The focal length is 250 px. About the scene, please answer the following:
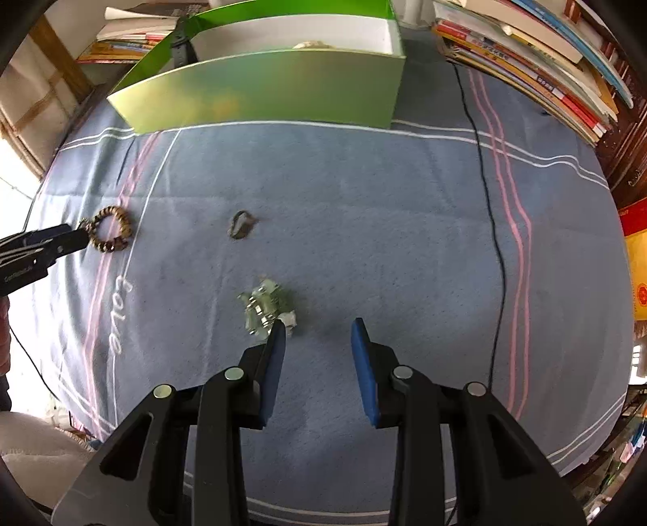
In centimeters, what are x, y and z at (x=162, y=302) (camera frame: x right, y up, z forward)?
(-11.5, -2.8, 15.4)

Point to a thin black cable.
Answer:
(488,202)

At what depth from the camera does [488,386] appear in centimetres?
12.5

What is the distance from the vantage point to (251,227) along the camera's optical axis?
165 mm

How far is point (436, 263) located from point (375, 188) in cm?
6.7

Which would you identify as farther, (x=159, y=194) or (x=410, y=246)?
(x=159, y=194)

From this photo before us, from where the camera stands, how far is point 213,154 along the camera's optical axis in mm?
186

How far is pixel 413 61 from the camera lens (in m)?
0.20

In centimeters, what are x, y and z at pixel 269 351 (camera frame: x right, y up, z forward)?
(-2.0, -3.4, 9.1)

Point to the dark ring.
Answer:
(241,225)

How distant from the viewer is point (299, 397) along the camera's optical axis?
134mm

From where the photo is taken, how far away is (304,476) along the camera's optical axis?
4.65 inches

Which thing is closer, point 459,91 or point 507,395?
point 507,395

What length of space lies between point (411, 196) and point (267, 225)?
10.3 cm

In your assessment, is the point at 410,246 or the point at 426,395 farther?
the point at 410,246

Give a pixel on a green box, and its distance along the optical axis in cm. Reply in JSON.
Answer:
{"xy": [263, 89], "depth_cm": 15.5}

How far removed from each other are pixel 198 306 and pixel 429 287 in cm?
15.2

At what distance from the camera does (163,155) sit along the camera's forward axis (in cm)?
19.3

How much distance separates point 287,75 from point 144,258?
178 millimetres

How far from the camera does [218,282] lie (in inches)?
6.14
